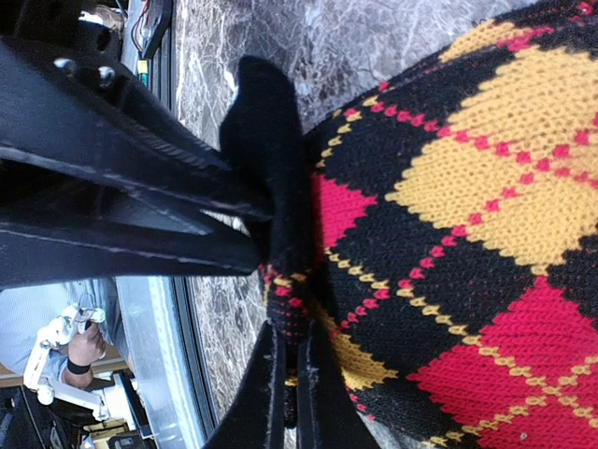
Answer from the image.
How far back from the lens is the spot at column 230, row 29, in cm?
13.3 centimetres

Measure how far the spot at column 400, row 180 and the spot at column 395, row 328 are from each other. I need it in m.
0.031 metres

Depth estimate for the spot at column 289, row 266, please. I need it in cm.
7.7 centimetres

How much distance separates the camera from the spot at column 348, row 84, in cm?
8.0 centimetres

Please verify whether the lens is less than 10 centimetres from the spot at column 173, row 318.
No

